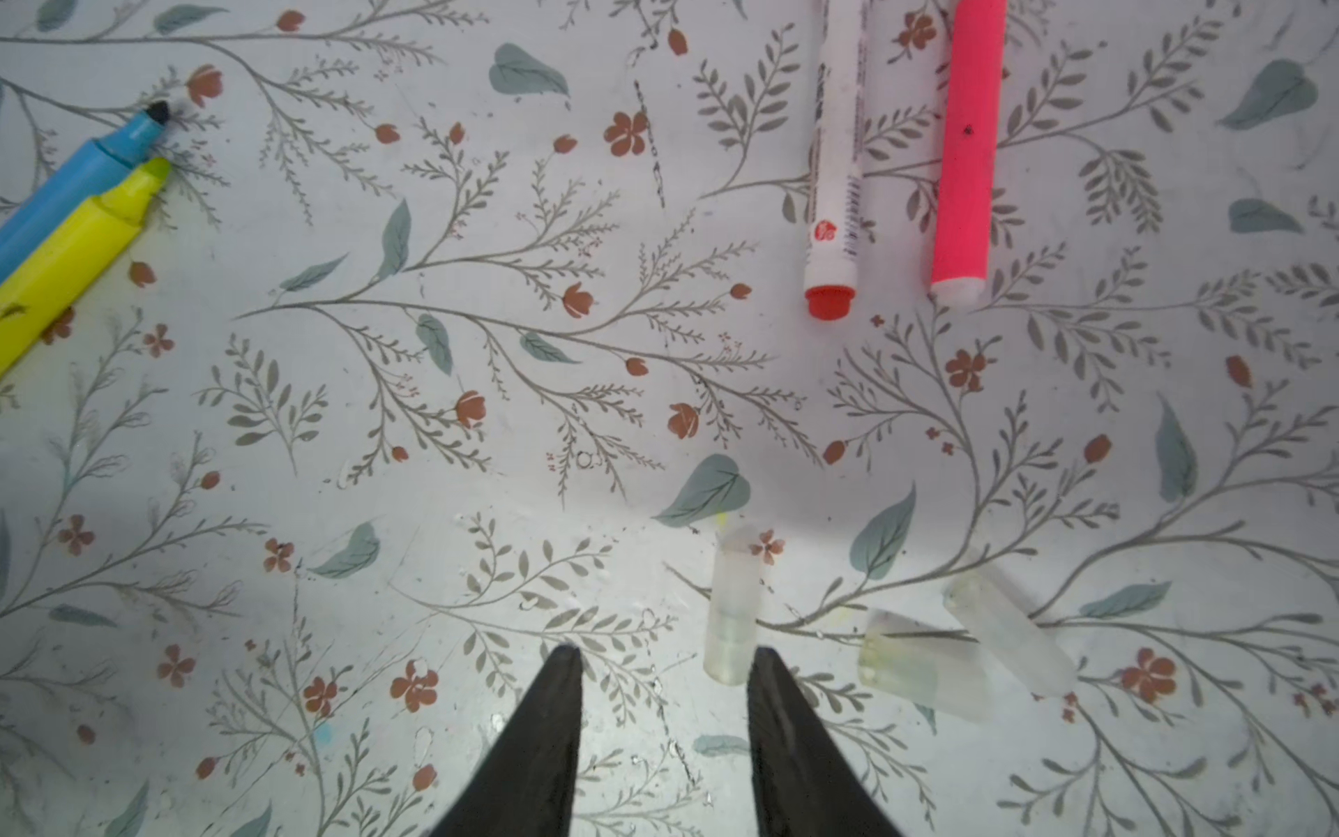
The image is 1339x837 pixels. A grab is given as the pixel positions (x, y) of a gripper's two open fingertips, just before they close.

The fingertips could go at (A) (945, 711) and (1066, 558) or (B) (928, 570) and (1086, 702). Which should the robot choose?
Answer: A

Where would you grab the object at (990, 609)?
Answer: [[963, 679], [1045, 587]]

